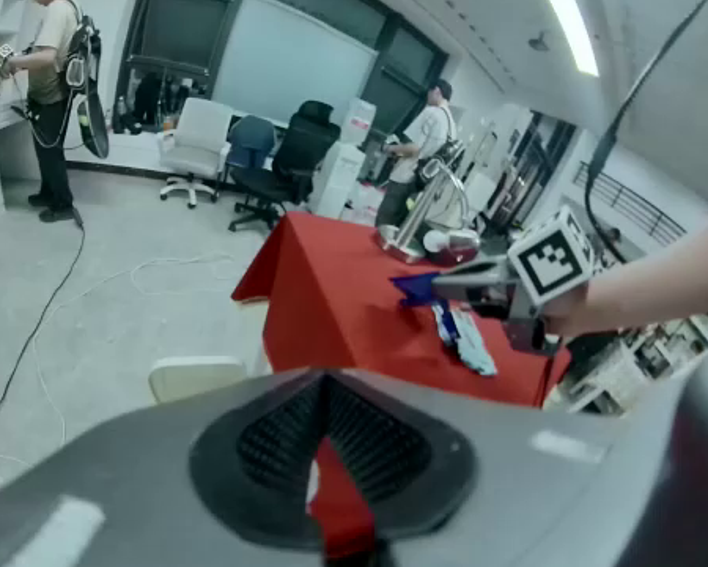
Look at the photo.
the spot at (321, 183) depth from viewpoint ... 7.8ft
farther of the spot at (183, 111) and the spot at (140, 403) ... The spot at (183, 111)
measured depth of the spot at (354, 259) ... 1.6ft
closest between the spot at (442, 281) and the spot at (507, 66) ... The spot at (442, 281)
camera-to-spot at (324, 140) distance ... 5.4ft
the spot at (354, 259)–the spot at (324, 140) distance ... 5.2ft
